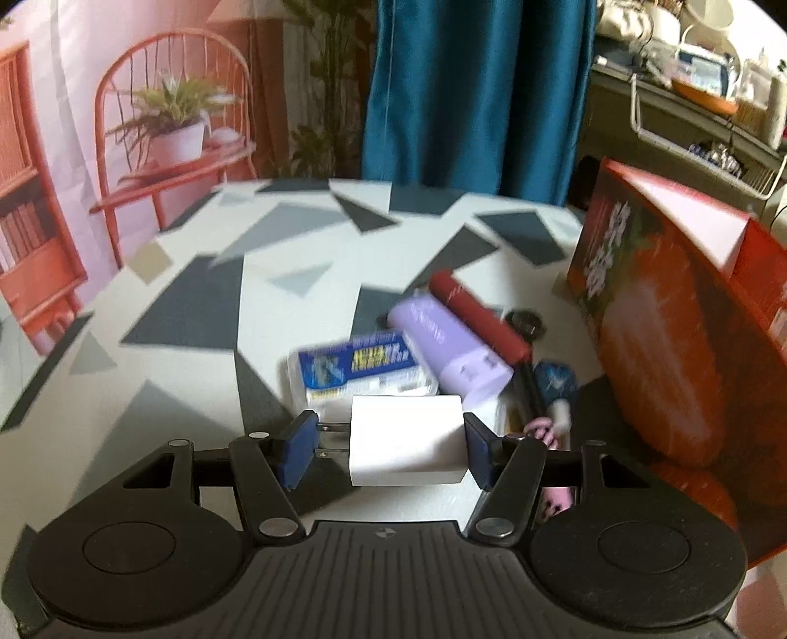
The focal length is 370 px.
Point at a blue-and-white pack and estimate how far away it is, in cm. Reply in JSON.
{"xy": [381, 363], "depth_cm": 21.5}
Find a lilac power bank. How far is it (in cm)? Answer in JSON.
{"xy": [468, 369], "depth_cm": 21.8}
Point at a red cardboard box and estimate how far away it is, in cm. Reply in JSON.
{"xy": [679, 282], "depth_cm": 16.1}
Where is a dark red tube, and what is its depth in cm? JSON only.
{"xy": [501, 338], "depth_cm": 24.3}
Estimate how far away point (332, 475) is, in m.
0.19
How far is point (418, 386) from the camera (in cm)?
20.6
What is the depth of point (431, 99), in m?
0.43
